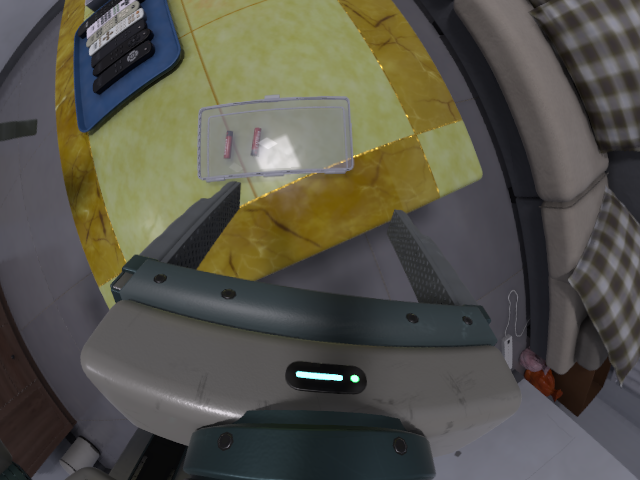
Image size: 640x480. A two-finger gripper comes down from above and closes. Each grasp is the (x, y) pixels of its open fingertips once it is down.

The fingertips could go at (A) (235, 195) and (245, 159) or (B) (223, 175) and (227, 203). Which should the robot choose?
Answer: A

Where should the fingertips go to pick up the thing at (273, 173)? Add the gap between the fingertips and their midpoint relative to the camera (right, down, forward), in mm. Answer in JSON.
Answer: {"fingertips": [[262, 186], [268, 164]], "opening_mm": 33, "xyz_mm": [-80, -94, 355]}

